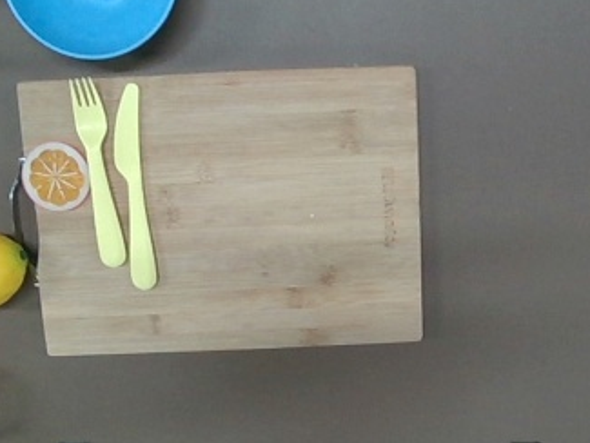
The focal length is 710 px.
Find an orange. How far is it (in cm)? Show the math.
Location: (57, 184)
Edges: (55, 142), (55, 209)
Apparent span = 209 − 142 = 67 px
Real span ≈ 5.6 cm
Depth = focal length × real span / apparent span = 710 × 5.6 / 67 = 59.3 cm
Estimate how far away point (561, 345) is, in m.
0.633
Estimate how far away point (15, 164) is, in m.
0.597
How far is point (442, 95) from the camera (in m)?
0.598
